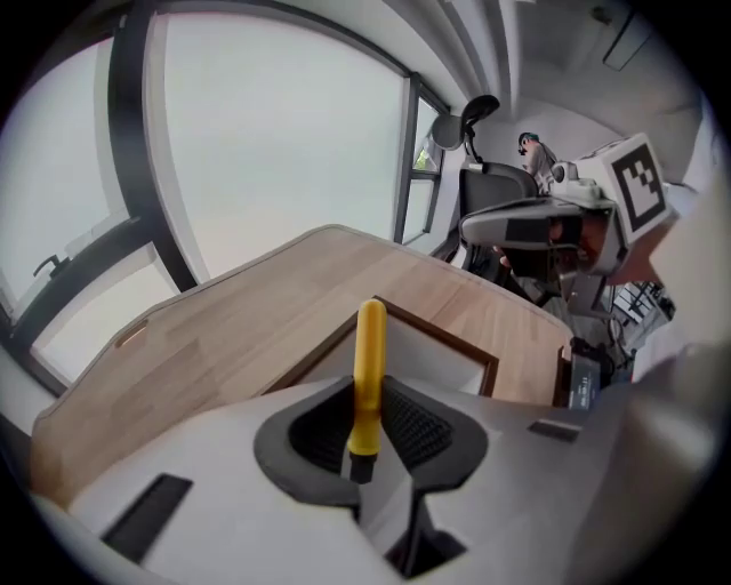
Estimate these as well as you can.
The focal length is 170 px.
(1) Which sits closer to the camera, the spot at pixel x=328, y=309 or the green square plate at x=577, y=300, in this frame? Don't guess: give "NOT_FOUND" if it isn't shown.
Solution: NOT_FOUND
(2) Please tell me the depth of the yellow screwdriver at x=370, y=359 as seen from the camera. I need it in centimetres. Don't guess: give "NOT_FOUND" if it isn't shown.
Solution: About 10.5 cm
